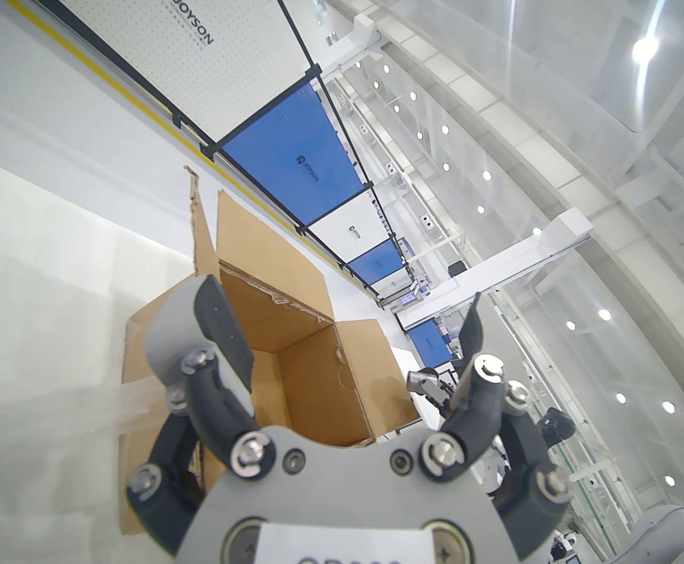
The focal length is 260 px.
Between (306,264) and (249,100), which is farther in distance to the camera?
(249,100)

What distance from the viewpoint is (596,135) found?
4.069 m

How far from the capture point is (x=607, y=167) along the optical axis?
4.194m

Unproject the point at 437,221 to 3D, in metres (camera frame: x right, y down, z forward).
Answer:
(2.551, -1.724, 7.335)

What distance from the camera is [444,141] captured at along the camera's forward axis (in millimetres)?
6843

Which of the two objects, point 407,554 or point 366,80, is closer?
point 407,554

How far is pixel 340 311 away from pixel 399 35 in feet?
24.646

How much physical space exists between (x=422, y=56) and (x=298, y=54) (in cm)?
619.2

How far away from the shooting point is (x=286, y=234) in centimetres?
300.7

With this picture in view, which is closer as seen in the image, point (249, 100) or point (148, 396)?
point (148, 396)

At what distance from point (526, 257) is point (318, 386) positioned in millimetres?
6221

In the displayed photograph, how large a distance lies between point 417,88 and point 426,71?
451 mm

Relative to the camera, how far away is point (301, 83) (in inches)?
77.67

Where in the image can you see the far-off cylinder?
(419, 382)

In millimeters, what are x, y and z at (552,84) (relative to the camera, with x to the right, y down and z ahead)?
(3656, -3558, 4211)

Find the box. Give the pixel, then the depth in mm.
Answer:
[320,352], 517 mm

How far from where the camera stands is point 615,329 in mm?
4894

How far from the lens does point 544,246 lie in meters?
5.188

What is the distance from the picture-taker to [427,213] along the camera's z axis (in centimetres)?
732.5
